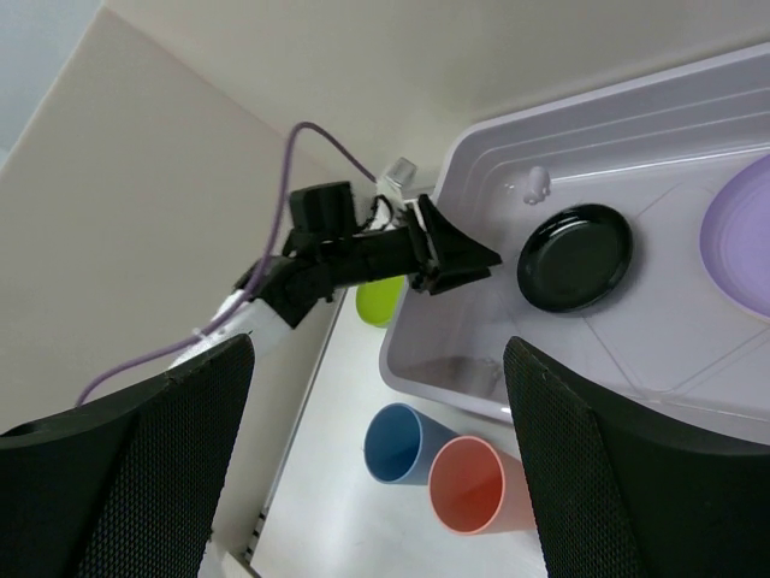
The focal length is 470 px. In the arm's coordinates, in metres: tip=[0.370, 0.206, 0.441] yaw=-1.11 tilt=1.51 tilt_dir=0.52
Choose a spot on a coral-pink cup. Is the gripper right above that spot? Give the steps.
Coral-pink cup: pixel (477, 482)
Where the gripper would land: (719, 520)
Offset right in the image: about -0.196 m
Offset up in the image: about 0.049 m
Image right, in the arm's axes = (cos(yaw), sin(yaw)) = (cos(-1.11), sin(-1.11)) = (0.445, -0.896)
Image up, in the arm's axes = (-sin(yaw), cos(yaw)) = (0.896, 0.445)
Move = offset right * image right + offset up * image up = -0.196 * (0.445, -0.896) + 0.049 * (0.896, 0.445) = (-0.043, 0.197) m
Target = tip + move = (0.370, 0.206) + (-0.043, 0.197) = (0.327, 0.403) m
Distance to move = sqrt((-0.043)^2 + 0.197^2) = 0.202 m
Lined up (within 0.02 m)? 0.202 >= 0.02, so no
